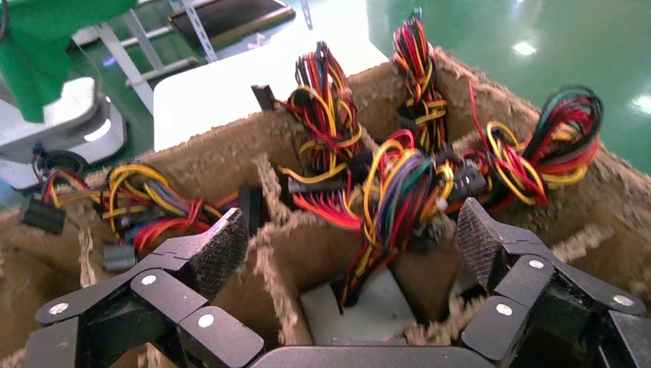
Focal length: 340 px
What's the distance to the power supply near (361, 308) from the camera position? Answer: 11.2 in
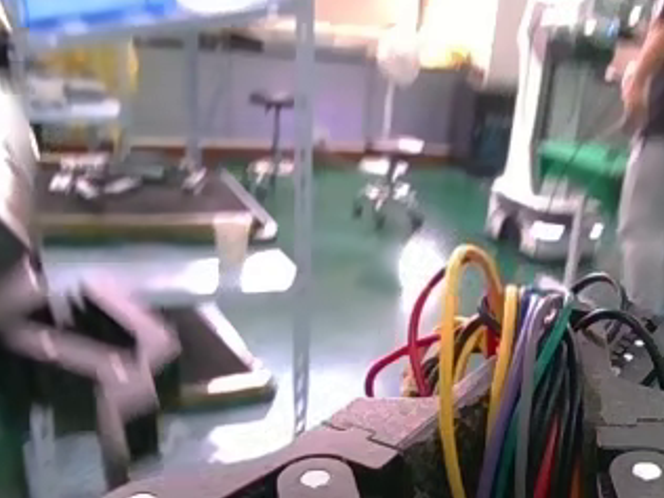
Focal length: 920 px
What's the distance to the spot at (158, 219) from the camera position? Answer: 74.1 in
